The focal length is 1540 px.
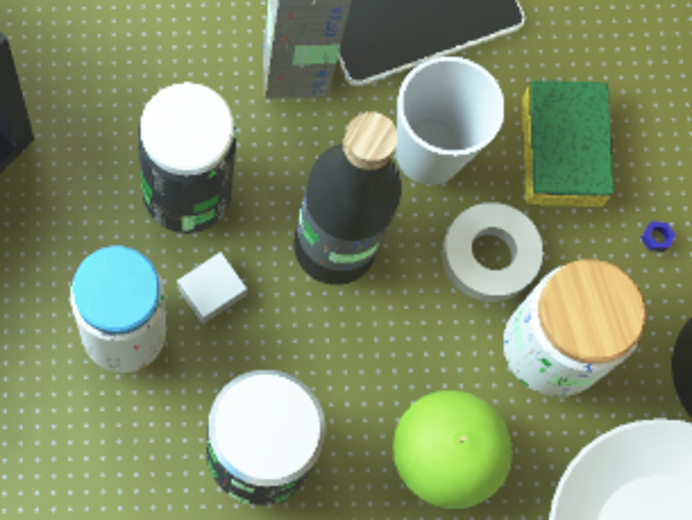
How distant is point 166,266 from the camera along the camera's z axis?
1.117 m

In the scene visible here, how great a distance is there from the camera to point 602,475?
109.7cm

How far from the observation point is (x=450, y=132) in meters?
1.162

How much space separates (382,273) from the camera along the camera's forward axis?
44.55 inches

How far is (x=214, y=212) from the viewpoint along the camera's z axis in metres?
1.092

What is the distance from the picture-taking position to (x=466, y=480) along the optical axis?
40.61 inches

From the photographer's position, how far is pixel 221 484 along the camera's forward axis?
1.059 metres

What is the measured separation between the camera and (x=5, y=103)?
1.029 m
